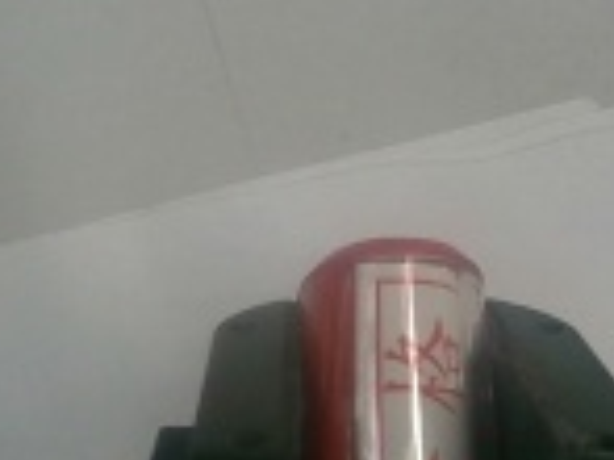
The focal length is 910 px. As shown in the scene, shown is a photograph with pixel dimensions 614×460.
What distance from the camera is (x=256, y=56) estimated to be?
0.525ft

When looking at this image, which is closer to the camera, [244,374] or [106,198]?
[244,374]

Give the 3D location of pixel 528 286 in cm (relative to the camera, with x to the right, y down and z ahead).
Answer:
(3.5, 0.9, 14.5)

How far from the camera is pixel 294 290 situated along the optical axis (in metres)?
0.142

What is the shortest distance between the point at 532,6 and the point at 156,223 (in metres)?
0.078

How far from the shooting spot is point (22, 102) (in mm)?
154

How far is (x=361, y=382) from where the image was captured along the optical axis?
3.56 inches

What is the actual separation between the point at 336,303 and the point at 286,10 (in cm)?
8.2

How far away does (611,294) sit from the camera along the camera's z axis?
14.5 centimetres

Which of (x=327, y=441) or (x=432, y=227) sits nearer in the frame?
(x=327, y=441)

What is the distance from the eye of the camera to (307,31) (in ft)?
0.533

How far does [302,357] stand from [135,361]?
48 mm

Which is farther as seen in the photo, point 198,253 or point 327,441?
point 198,253

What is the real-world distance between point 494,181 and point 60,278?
0.235 feet

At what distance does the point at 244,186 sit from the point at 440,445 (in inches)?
2.83

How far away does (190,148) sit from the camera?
15.2 centimetres

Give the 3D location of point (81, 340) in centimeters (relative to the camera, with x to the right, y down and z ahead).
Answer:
(-3.4, 1.7, 13.7)

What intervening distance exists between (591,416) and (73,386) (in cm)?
8.3

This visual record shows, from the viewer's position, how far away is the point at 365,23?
0.164 metres

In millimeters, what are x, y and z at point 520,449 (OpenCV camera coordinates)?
(20, 20, 83)

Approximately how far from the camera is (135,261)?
0.469ft
